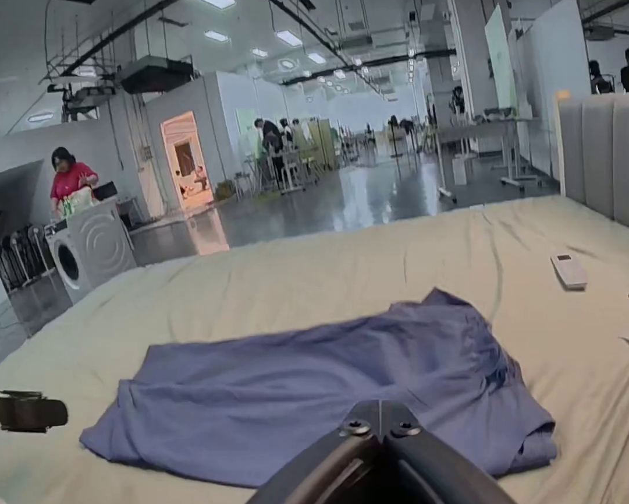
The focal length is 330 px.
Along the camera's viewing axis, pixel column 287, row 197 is 553 cm out.
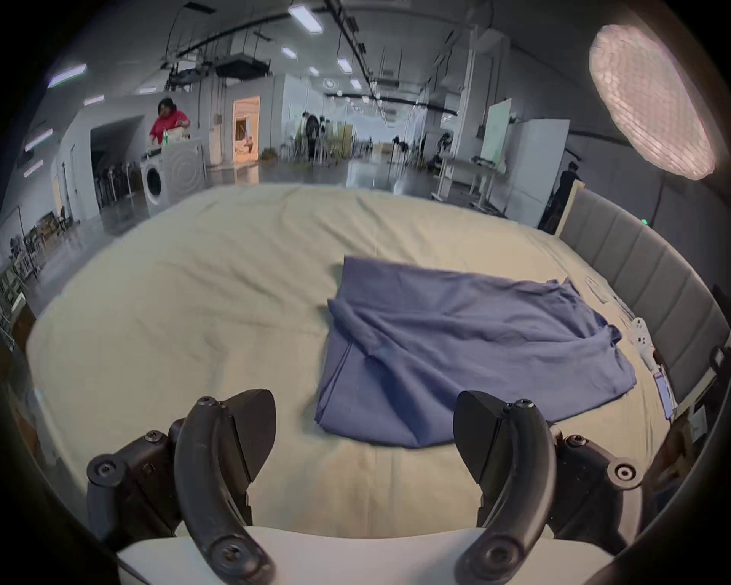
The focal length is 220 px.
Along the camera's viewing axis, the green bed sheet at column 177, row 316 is 23 cm out.
